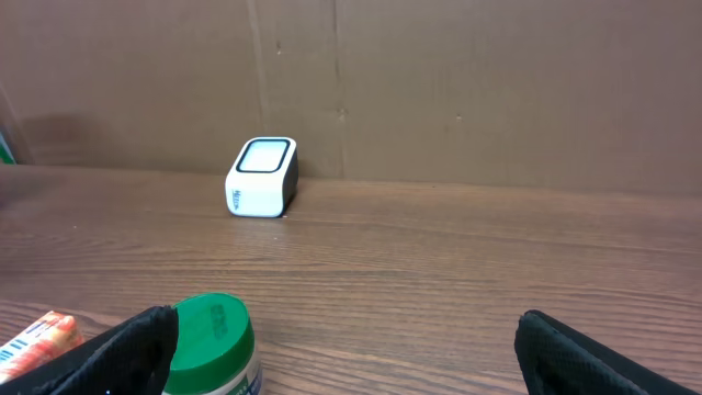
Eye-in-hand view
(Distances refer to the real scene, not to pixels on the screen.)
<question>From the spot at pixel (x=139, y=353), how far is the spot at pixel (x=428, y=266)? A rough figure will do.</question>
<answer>about 0.36 meters</answer>
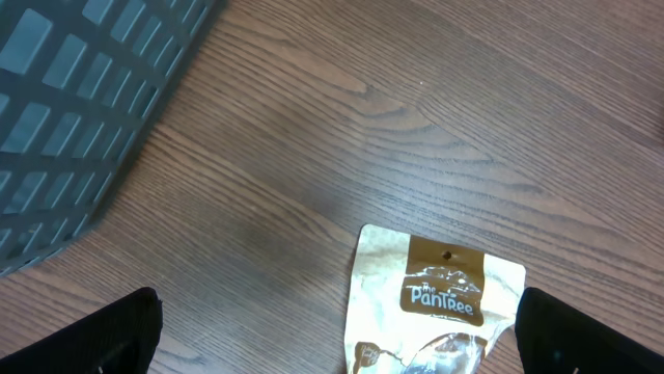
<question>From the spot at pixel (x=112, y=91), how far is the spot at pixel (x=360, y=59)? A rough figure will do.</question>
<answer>about 0.20 meters</answer>
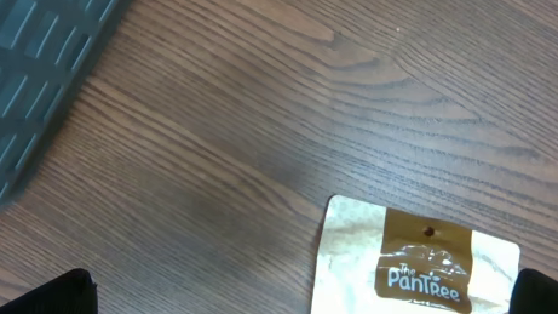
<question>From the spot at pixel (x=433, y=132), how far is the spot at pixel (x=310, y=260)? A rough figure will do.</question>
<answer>about 0.14 meters</answer>
